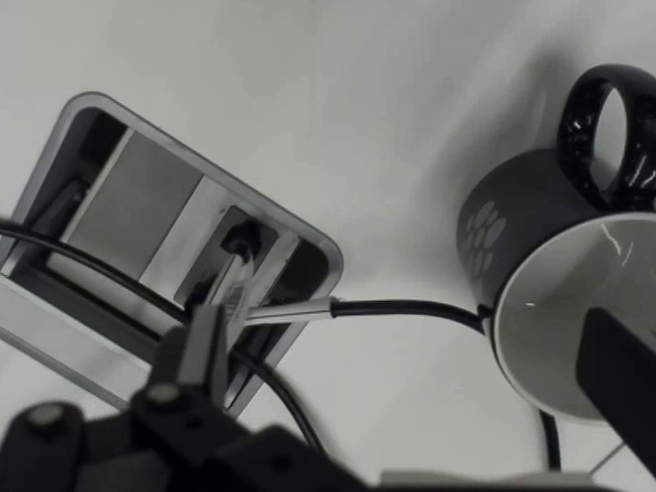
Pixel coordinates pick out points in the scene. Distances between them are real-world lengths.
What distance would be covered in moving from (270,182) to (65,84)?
0.111 meters

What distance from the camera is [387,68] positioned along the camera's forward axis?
0.994 feet

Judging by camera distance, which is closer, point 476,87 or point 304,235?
point 476,87

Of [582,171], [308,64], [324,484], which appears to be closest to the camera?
[324,484]

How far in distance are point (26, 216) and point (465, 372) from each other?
0.820 feet

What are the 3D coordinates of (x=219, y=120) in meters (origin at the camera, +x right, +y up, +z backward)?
(-0.053, 0.061, -0.314)

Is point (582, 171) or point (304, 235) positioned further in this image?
point (304, 235)

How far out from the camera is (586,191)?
252mm

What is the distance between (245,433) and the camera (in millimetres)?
102

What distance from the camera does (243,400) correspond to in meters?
0.366

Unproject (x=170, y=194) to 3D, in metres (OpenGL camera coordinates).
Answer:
(-0.083, 0.027, -0.338)

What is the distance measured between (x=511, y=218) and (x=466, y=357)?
0.385 feet

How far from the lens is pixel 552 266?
328 millimetres

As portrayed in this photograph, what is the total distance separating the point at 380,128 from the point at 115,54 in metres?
0.131

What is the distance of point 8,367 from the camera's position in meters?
0.373

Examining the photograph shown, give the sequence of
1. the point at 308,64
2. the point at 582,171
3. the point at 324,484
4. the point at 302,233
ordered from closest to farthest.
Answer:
the point at 324,484 < the point at 582,171 < the point at 308,64 < the point at 302,233

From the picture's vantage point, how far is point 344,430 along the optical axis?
0.374 meters

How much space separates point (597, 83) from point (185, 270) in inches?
8.61

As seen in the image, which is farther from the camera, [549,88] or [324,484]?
[549,88]

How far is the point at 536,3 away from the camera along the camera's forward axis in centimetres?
29.1

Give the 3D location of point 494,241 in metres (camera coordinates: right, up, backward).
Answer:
(0.065, 0.002, -0.261)

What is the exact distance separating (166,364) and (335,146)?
205 mm

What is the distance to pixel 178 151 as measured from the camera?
0.319m
